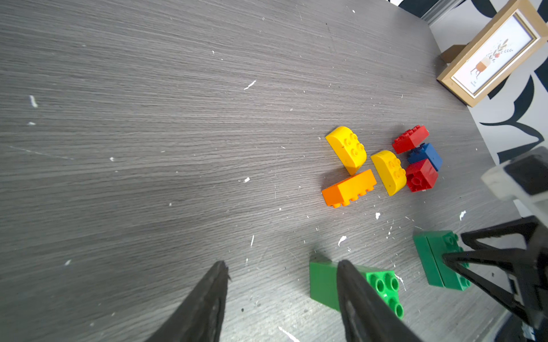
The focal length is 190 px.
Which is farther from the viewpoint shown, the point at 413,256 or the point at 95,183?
the point at 413,256

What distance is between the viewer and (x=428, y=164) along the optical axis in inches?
12.10

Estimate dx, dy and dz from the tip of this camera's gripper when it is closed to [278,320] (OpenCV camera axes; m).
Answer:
(-0.001, 0.083, 0.080)

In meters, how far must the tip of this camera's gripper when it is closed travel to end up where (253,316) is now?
0.11

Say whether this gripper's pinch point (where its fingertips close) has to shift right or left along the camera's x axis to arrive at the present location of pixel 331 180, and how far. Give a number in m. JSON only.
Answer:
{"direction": "right", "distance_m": 0.069}

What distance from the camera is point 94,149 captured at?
15.5 centimetres

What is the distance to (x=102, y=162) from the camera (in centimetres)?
15.5

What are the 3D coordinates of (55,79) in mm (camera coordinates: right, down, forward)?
(-185, -65, 158)

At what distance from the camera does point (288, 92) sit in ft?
0.88

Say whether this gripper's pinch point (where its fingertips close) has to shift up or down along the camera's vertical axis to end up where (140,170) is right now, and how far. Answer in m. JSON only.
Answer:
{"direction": "up", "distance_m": 0.046}

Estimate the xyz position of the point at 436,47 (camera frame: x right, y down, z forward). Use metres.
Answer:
(0.495, -0.345, 0.603)

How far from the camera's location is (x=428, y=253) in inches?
10.67

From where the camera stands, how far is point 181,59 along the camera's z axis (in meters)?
0.21

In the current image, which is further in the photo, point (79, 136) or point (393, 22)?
point (393, 22)

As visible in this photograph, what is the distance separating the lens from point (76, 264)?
13.2 centimetres

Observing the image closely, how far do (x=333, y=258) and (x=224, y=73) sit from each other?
0.24 meters

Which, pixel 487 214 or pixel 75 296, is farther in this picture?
pixel 487 214

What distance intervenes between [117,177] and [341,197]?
211 millimetres

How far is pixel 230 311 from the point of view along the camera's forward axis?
162mm

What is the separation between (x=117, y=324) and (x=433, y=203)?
1.428ft

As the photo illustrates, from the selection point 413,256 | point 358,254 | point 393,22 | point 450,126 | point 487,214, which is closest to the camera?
point 358,254

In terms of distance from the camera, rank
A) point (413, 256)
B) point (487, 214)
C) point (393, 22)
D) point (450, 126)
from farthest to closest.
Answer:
point (393, 22), point (450, 126), point (487, 214), point (413, 256)

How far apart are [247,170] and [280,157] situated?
0.147 ft

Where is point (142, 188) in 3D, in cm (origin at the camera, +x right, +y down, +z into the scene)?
(-11.5, 1.9, 16.1)

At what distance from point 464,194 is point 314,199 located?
1.231 ft

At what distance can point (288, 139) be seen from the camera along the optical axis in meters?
0.24

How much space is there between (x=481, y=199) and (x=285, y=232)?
0.48 meters
